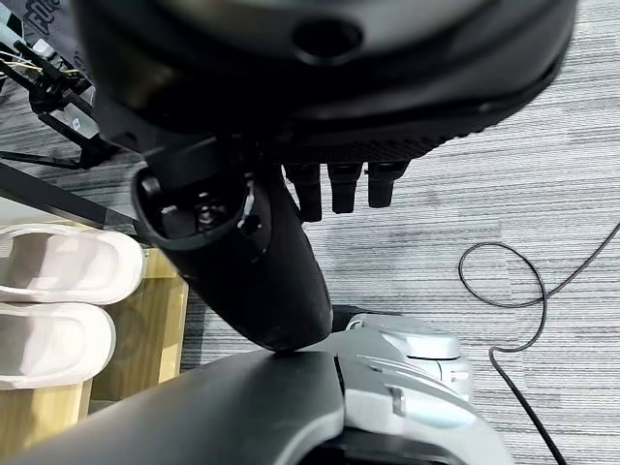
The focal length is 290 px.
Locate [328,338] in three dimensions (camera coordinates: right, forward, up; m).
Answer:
(0.012, 0.164, -0.054)

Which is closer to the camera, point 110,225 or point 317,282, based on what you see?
point 317,282

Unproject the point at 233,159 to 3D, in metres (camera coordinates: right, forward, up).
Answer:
(-0.015, 0.060, 0.017)

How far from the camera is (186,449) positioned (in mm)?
61

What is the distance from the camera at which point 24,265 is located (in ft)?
1.162

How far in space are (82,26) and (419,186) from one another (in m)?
0.602

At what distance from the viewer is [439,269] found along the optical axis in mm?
532

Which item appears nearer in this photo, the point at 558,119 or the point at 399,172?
the point at 399,172

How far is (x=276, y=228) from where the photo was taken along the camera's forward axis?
73 mm

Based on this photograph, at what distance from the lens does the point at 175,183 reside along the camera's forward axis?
0.061 m

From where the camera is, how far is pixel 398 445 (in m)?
0.075

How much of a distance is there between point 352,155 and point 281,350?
0.275 feet

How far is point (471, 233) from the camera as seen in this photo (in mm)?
534

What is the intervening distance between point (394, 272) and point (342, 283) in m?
0.101

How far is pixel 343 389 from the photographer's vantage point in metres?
0.083

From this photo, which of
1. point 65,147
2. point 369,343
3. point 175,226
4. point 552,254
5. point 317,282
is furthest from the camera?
point 65,147

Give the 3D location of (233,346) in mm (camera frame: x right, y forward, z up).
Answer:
(-149, 593, -210)

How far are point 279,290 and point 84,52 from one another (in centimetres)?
6.4

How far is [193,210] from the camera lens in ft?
0.209

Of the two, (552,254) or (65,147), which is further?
(65,147)

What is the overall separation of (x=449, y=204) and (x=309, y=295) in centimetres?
53.9

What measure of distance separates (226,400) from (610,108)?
77.2 cm

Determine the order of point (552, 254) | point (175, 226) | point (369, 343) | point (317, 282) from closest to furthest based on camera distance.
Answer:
point (175, 226)
point (317, 282)
point (369, 343)
point (552, 254)
